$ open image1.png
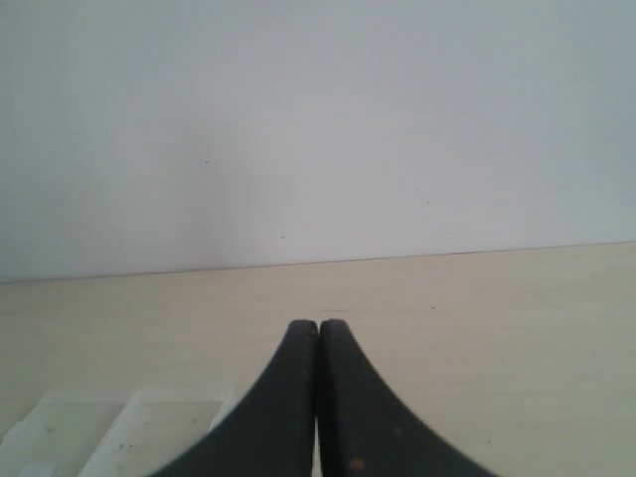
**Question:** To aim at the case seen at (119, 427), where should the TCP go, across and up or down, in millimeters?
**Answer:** left: 169 millimetres and down: 250 millimetres

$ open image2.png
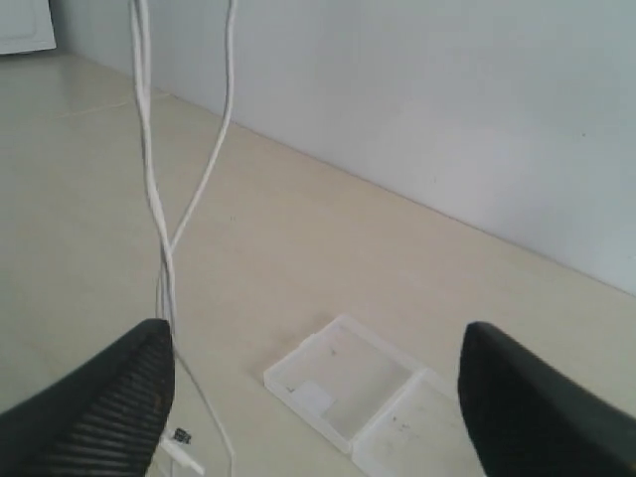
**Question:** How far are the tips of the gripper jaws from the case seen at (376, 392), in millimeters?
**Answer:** 324 millimetres

